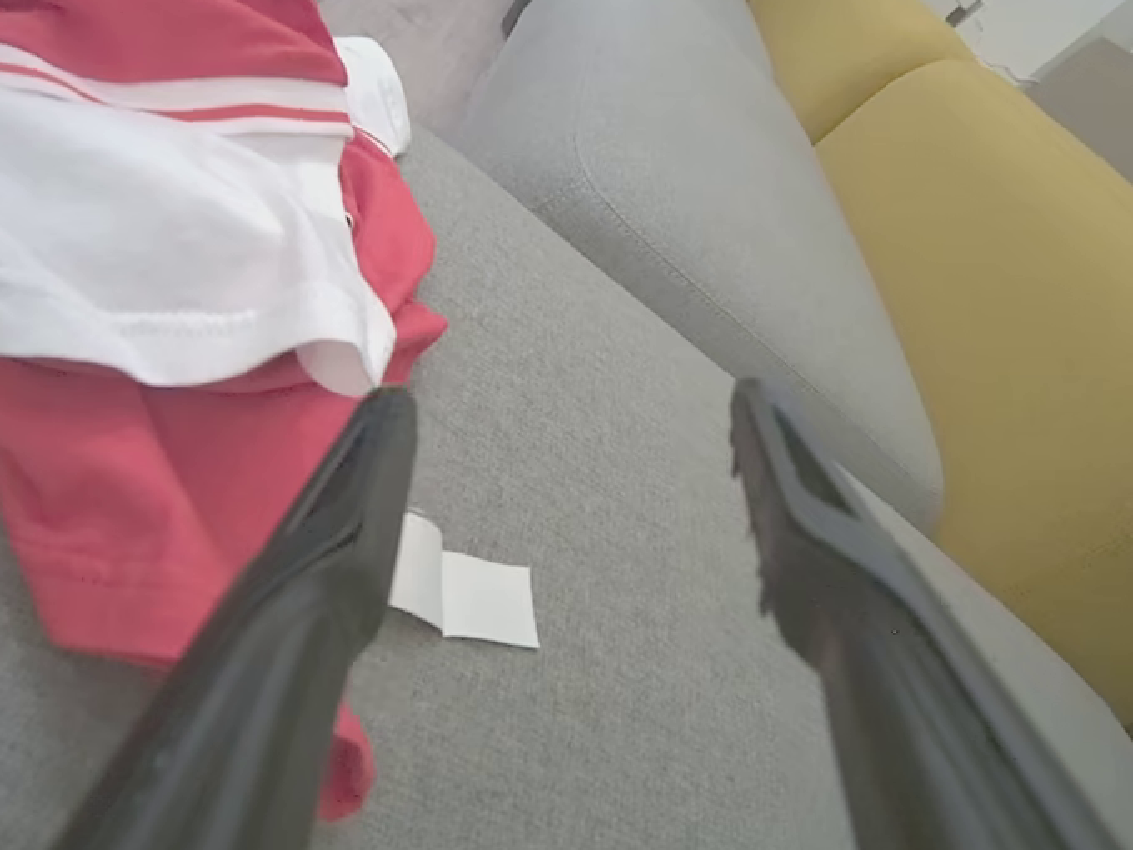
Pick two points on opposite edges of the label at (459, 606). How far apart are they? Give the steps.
Real span ~ 2.5 cm
Opposite edges: (445, 635), (482, 561)
Apparent span = sqrt((482 - 445)**2 + (635 - 561)**2) = 83 px
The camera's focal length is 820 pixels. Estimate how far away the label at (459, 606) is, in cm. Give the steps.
Distance from the camera = focal length * real span / apparent span = 820 * 2.5 / 83 = 24.7 cm
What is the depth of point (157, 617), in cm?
14.7
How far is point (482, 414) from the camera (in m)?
0.289
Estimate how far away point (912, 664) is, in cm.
6.7
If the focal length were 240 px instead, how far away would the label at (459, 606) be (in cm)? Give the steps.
Distance from the camera = focal length * real span / apparent span = 240 * 2.5 / 83 = 7.2 cm
